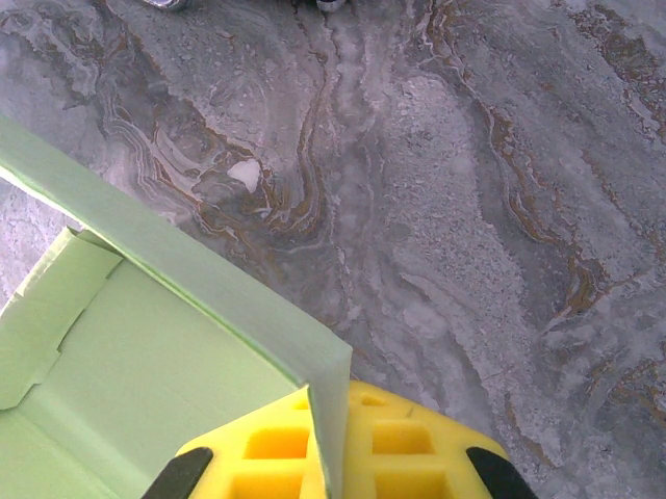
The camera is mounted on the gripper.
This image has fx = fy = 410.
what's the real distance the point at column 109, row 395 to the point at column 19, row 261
10.2 cm
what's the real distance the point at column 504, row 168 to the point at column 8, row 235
30.0 cm
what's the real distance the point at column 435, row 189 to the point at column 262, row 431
19.0 cm
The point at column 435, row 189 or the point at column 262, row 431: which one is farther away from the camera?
The point at column 435, row 189
